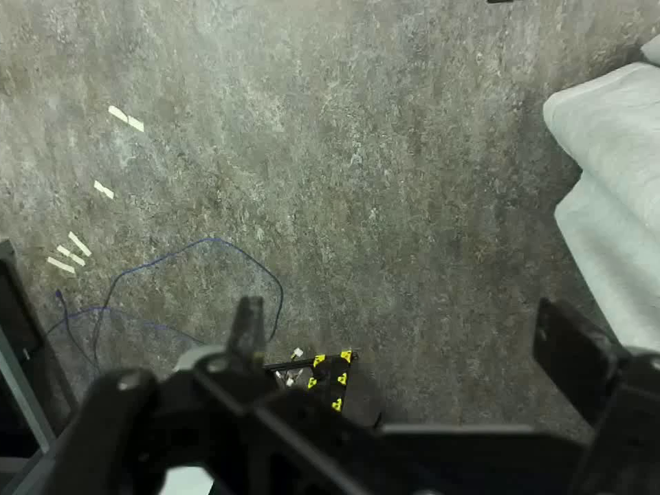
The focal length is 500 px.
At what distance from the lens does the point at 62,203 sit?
5.937ft

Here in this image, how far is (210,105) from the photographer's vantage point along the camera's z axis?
1539 mm

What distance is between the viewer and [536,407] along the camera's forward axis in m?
1.759

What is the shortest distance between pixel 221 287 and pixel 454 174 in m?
0.908

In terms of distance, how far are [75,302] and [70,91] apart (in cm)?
86.6

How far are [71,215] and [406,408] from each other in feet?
4.716

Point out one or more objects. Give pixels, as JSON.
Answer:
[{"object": "curtain", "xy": [647, 150]}, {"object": "blue cable", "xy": [263, 265]}]

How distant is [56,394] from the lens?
7.463ft

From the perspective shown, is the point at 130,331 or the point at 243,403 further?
the point at 130,331

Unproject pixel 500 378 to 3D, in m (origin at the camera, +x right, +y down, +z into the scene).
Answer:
(0.575, 0.444, 1.744)

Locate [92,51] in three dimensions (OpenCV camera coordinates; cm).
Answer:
(-74.1, -61.1, 153.4)

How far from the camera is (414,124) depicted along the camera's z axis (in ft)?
4.749

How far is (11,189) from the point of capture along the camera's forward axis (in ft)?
5.993

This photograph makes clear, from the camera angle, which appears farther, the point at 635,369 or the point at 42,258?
the point at 42,258

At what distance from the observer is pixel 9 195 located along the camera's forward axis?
1.841 meters

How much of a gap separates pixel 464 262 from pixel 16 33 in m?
1.593

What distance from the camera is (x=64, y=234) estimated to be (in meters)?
1.874

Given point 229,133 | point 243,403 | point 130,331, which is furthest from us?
point 130,331
